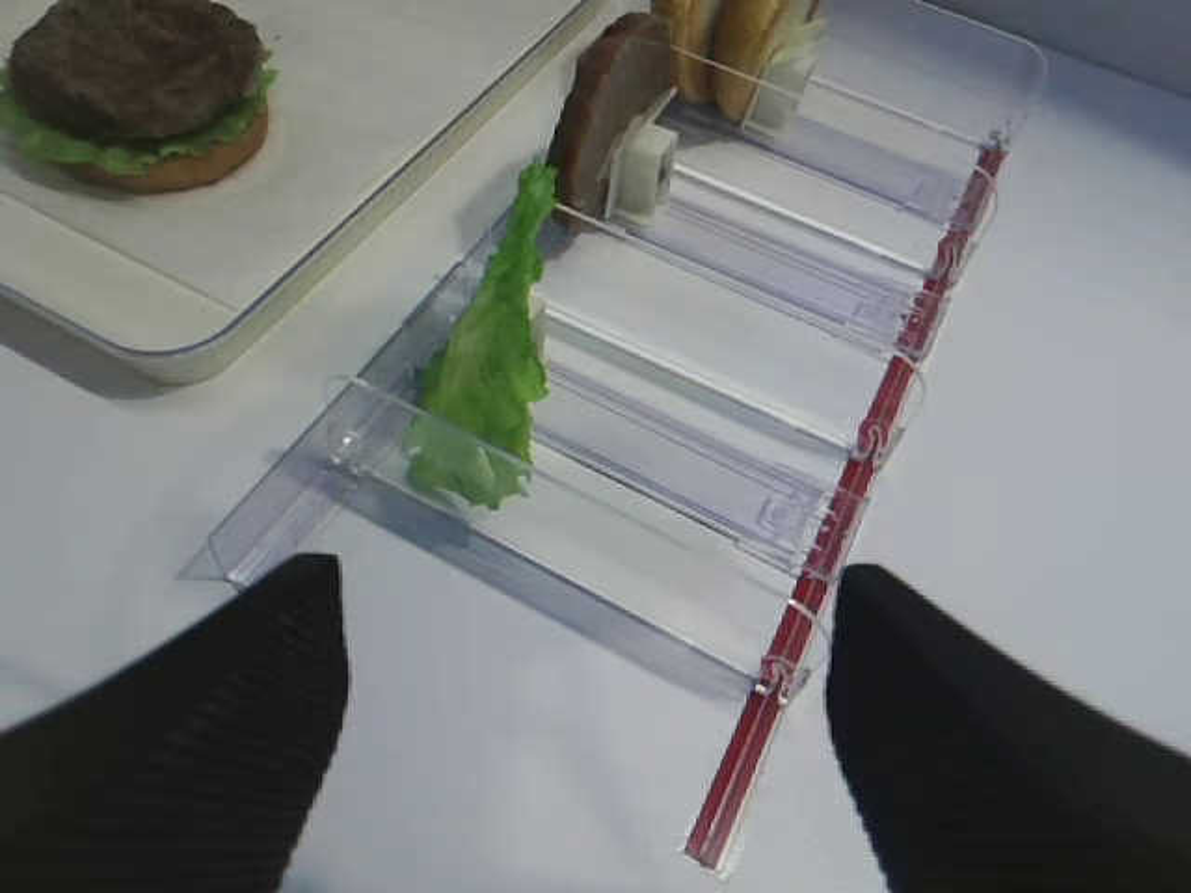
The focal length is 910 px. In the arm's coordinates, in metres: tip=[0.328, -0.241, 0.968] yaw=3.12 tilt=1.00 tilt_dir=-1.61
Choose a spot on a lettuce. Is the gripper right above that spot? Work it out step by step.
Lettuce: pixel (486, 363)
Going straight down, the gripper lands at: (573, 854)
Offset right in the image: about -0.031 m
Offset up in the image: about 0.123 m
Image right, in the arm's axes = (cos(yaw), sin(yaw)) = (cos(3.12), sin(3.12)) = (-1.000, 0.022)
Image up, in the arm's axes = (-sin(yaw), cos(yaw)) = (-0.022, -1.000)
Move = offset right * image right + offset up * image up = -0.031 * (-1.000, 0.022) + 0.123 * (-0.022, -1.000) = (0.028, -0.124) m
New position = tip + move = (0.328, -0.241) + (0.028, -0.124) = (0.356, -0.365) m
Length of the move = sqrt(0.028^2 + (-0.124)^2) = 0.127 m
Lined up (within 0.02 m)? 0.127 >= 0.02, so no
